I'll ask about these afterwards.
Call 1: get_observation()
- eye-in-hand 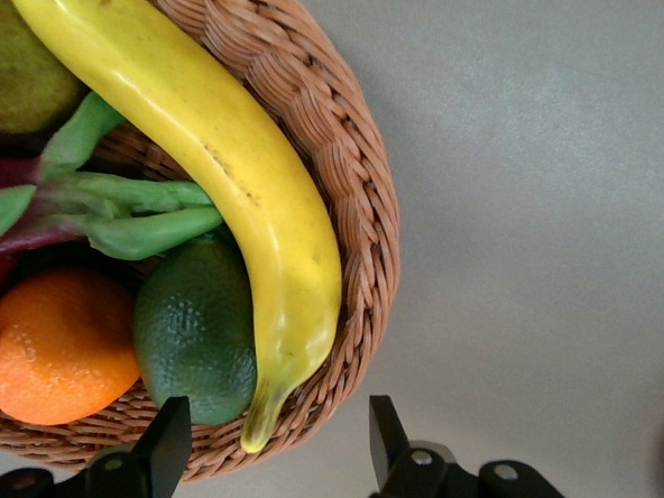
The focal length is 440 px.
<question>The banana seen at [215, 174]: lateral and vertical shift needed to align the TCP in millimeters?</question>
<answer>left: 23 millimetres, then up: 90 millimetres</answer>
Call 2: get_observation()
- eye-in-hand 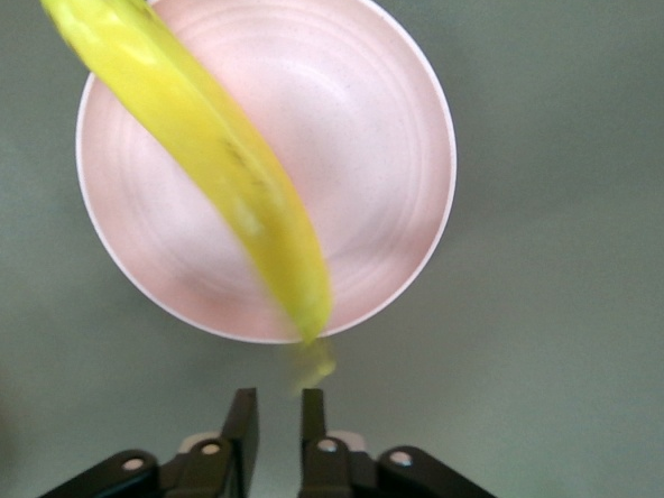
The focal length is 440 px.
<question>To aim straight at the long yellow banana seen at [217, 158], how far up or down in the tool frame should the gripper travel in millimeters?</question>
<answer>up: 97 millimetres</answer>
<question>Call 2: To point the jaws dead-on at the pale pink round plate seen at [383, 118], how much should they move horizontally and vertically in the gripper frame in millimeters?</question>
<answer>right: 52 millimetres, then up: 124 millimetres</answer>
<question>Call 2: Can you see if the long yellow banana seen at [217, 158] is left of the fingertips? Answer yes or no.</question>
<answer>yes</answer>
